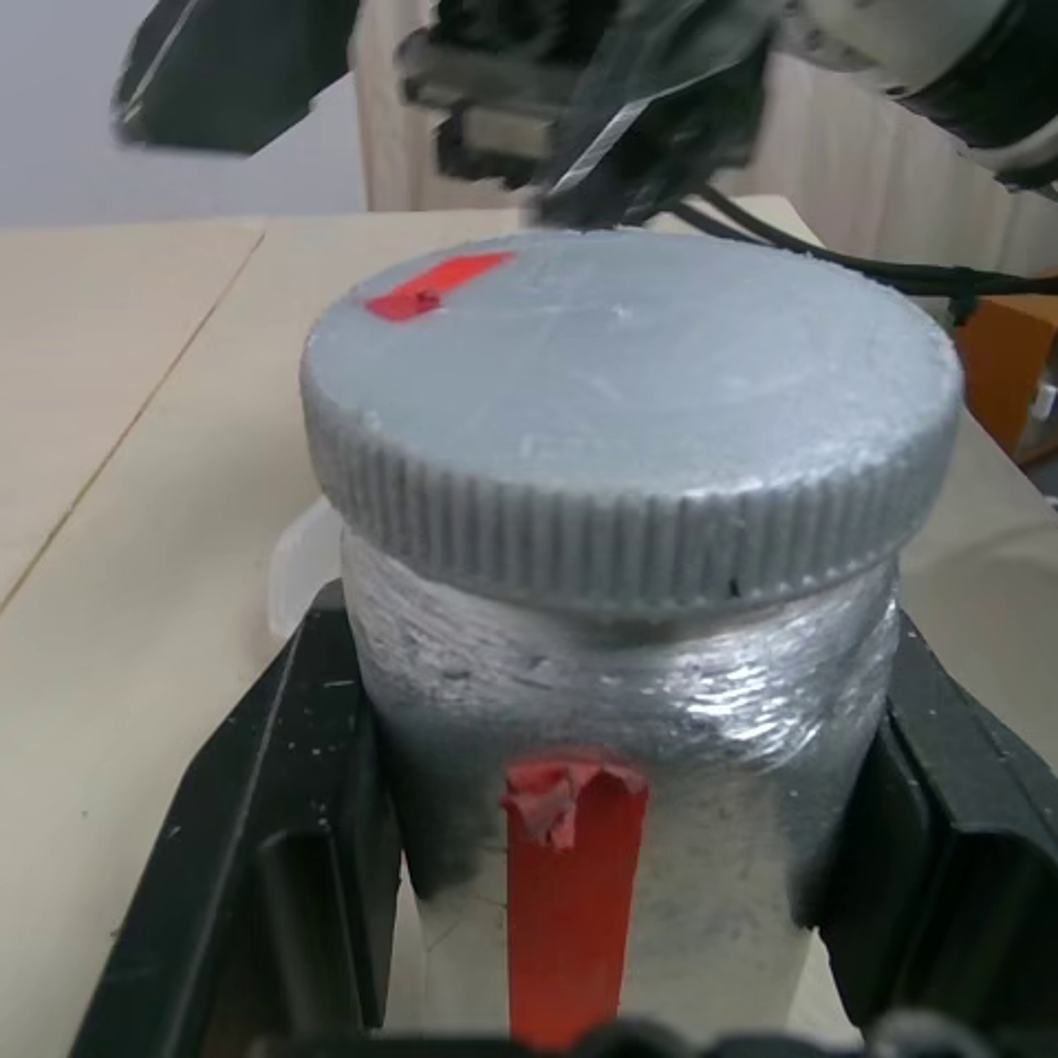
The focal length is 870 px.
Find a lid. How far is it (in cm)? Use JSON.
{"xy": [633, 424], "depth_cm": 5.5}
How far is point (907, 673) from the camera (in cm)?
7.1
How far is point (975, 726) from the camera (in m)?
0.067
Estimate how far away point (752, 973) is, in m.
0.073
